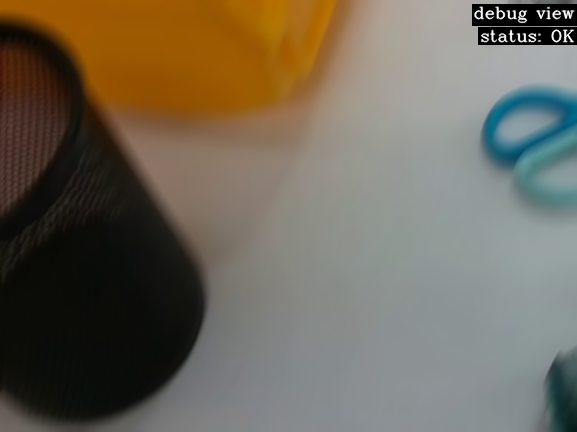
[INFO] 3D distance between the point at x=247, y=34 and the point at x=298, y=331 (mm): 100
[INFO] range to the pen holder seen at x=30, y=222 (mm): 193
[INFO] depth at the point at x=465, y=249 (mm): 272
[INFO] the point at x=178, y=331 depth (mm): 263
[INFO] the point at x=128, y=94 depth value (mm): 331
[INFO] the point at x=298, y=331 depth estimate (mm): 269
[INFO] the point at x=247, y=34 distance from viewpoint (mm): 264
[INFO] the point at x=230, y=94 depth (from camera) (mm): 305
